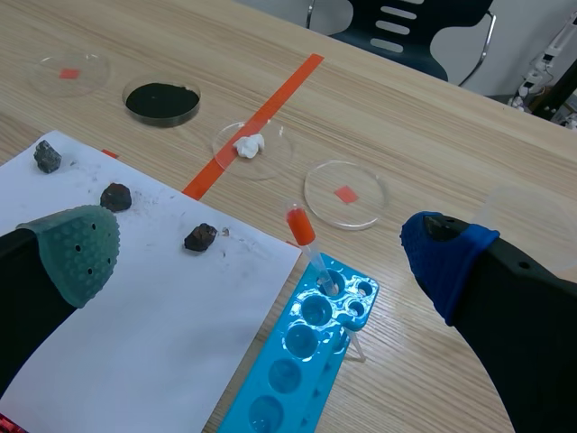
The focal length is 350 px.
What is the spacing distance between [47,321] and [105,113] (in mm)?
378

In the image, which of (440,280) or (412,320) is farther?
(412,320)

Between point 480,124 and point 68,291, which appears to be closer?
point 68,291

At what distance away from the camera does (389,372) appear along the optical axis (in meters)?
0.278

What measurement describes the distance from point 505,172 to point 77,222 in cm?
47.1

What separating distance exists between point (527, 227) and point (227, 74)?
0.413m

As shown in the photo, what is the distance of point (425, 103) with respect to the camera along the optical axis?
1.629 feet

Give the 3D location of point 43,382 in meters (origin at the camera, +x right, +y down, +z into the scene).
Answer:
(-0.174, 0.117, 0.241)

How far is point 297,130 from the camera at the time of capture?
1.401 feet

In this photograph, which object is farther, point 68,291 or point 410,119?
point 410,119

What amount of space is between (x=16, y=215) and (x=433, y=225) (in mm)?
357

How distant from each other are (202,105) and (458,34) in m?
1.383

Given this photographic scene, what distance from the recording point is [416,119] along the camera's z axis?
47.1 centimetres

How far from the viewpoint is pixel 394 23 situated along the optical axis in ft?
3.538

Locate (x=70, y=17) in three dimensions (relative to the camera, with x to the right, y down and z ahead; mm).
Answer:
(-322, -284, 501)

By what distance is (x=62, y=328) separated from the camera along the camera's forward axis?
263 mm

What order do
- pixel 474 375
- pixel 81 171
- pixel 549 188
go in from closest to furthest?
pixel 474 375, pixel 81 171, pixel 549 188

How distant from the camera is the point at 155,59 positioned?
0.470m

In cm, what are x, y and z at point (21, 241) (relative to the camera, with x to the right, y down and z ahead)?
(-6.1, 0.6, 7.8)

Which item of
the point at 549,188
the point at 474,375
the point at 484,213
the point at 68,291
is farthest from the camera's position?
the point at 549,188

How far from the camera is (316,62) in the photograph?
1.704ft

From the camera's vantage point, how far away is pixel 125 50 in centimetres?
47.5

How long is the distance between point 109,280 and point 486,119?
0.508m
